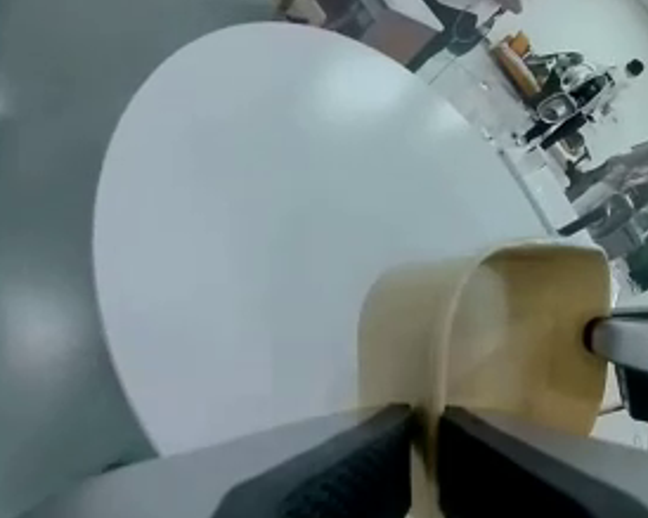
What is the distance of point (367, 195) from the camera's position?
27.8 cm

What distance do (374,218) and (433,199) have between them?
88mm

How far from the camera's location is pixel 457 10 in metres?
1.48

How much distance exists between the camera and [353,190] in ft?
0.89

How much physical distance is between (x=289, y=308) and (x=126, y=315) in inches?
3.34

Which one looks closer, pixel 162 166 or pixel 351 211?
pixel 162 166

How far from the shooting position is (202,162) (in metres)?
0.20

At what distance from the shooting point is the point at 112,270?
15.5 centimetres

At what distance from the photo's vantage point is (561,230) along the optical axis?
38.77 inches

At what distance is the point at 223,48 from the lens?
0.24 meters

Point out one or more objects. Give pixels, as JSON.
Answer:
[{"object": "container", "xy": [483, 339]}]

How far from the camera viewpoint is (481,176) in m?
0.40

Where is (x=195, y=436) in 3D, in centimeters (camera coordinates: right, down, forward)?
(-5.8, 7.6, 15.1)

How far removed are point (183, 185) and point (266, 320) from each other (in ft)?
0.28

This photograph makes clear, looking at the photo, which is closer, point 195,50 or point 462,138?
point 195,50

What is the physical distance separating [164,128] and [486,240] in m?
0.31

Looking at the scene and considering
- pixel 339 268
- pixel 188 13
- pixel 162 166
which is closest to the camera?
pixel 162 166

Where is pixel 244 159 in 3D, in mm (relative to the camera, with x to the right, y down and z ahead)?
(-50, -61, 222)
